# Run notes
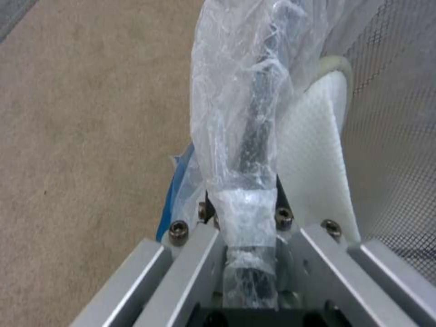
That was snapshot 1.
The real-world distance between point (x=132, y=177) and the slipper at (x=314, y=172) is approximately 0.356 meters.
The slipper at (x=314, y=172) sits 0.157 meters from the camera.
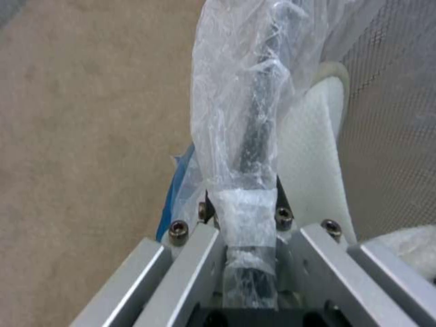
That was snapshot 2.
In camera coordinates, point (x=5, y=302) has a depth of 0.342 meters.
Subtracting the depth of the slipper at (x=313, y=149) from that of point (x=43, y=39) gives 0.424 meters.
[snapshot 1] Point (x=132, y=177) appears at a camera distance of 0.425 meters.
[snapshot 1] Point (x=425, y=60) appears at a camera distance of 0.159 meters.
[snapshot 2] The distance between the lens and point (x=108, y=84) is 0.530 meters.
